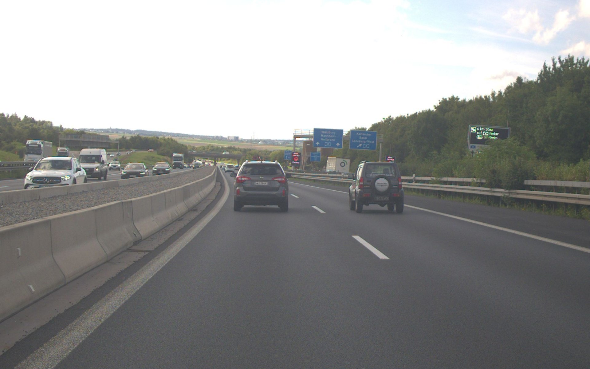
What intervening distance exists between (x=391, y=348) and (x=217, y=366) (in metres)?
1.70

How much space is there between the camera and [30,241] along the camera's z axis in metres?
11.9

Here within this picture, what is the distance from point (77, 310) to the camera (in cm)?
1116

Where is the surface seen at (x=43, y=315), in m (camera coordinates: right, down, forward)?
(-2.59, 1.39, 10.92)

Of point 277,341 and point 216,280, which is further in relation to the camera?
point 216,280

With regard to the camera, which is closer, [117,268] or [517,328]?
[517,328]

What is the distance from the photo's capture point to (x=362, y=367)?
8.07 meters

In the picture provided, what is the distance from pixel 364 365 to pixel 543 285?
610cm

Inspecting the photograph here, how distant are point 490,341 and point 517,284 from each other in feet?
15.1

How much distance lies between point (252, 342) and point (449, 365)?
1.87 m

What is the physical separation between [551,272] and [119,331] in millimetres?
7637

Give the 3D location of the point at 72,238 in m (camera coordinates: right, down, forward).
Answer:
(-3.01, 0.78, 14.36)

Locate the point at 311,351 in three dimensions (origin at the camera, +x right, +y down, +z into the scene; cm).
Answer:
(15, 141, 877)

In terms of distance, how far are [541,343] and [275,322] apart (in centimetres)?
264

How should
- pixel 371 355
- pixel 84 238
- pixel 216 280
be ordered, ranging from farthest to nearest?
pixel 84 238 > pixel 216 280 > pixel 371 355

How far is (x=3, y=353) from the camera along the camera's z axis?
8755 millimetres

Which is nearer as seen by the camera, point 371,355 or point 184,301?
point 371,355

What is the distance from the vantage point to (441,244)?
810 inches

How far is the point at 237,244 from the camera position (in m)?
20.5

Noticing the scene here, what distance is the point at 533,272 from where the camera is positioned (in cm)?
1518

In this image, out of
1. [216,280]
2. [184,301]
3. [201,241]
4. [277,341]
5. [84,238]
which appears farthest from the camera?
[201,241]

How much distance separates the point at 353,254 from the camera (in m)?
18.3

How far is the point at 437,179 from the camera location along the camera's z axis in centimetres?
6442
